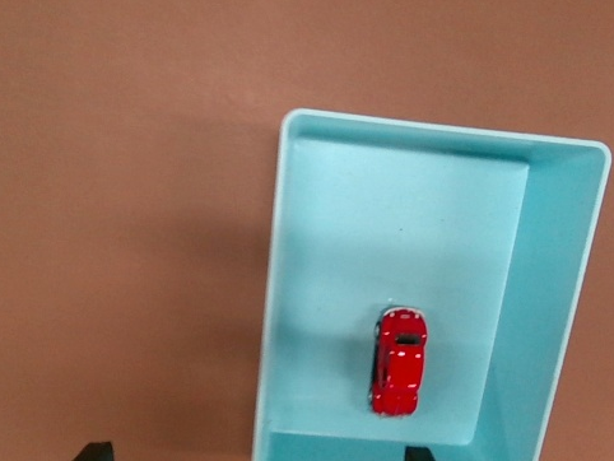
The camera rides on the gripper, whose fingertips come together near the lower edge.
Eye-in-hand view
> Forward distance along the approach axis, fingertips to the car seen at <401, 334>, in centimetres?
about 28.0 cm
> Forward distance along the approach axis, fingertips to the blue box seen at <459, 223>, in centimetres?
about 30.9 cm
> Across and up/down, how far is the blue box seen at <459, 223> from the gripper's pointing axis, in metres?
right 0.167 m; up 0.077 m
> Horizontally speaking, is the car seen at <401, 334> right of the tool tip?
yes
